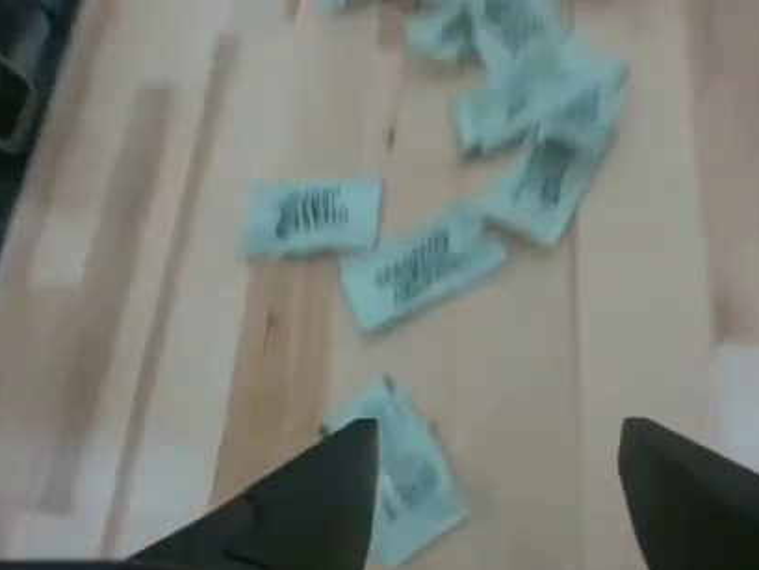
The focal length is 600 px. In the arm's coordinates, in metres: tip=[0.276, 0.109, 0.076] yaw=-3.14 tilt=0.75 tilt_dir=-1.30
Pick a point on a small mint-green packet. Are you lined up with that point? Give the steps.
Small mint-green packet: at (316, 216)
Spot straight below the gripper: (543, 492)
Gap right in the image ≈ -0.086 m
Gap up in the image ≈ 0.110 m
Image right, in the arm's axes = (cos(yaw), sin(yaw)) = (cos(-3.14), sin(-3.14)) = (-1.000, -0.002)
Image up, in the arm's axes = (-sin(yaw), cos(yaw)) = (0.002, -1.000)
Move = gap right × image right + gap up × image up = -0.086 × (-1.000, -0.002) + 0.110 × (0.002, -1.000) = (0.086, -0.110) m
Goal = tip + move = (0.276, 0.109) + (0.086, -0.110) = (0.362, -0.001) m
Length of the move = √(0.086² + (-0.110)²) = 0.140 m
Lined up (within 0.02 m)? 0.140 ≥ 0.02, so no
